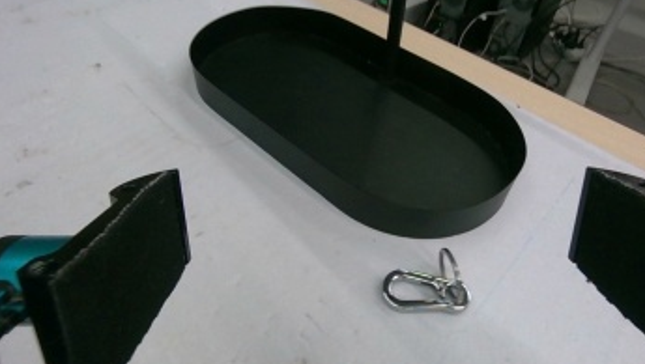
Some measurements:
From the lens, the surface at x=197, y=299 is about 22 cm away.
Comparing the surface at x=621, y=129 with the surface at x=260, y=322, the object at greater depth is the surface at x=621, y=129.
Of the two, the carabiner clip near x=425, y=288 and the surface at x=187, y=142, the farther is the surface at x=187, y=142.
